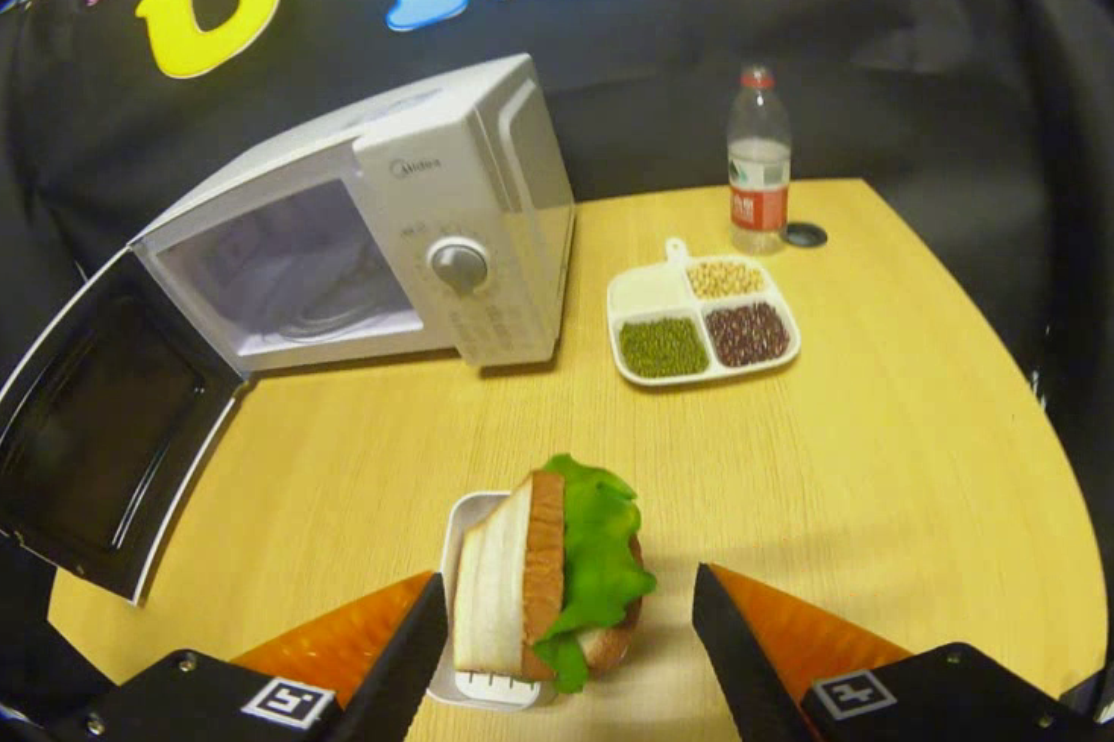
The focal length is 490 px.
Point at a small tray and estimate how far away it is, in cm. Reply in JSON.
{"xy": [650, 292], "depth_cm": 43.6}
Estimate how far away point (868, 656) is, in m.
0.076
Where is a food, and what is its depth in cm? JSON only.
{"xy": [662, 352], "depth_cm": 38.5}
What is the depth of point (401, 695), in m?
0.087
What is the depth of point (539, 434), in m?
0.373
